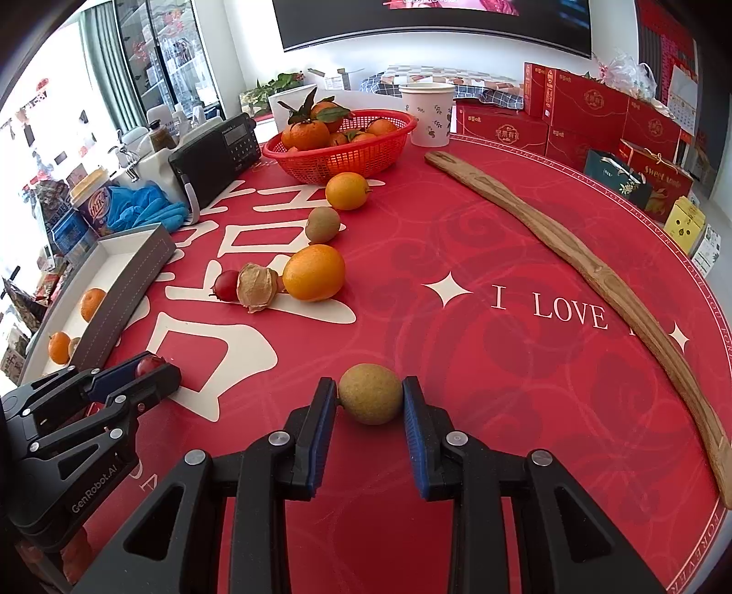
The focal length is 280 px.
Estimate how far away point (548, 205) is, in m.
0.210
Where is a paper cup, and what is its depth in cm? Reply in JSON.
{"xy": [428, 102], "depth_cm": 25.8}
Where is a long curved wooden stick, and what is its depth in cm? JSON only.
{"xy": [600, 277], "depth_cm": 14.3}
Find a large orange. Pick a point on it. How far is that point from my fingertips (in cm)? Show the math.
Where the fingertips would meet: pixel (371, 390), depth: about 12.9 cm
Large orange: pixel (314, 275), depth: about 15.2 cm
Ahead = object depth - fingertip depth = 15.2 - 12.9 = 2.3 cm
Right of the fingertips: about -3.1 cm
Down from the fingertips: about -5.7 cm
Total distance = sqrt(ahead^2 + right^2 + down^2) = sqrt(2.3^2 + (-3.1)^2 + (-5.7)^2) = 6.9 cm
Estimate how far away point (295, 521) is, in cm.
9.7
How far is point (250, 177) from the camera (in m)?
0.337
